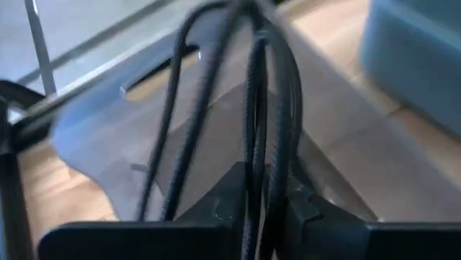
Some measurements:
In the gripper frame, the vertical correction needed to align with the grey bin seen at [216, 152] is 2.8 cm down.
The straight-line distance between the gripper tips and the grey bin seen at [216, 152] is 9.2 cm.
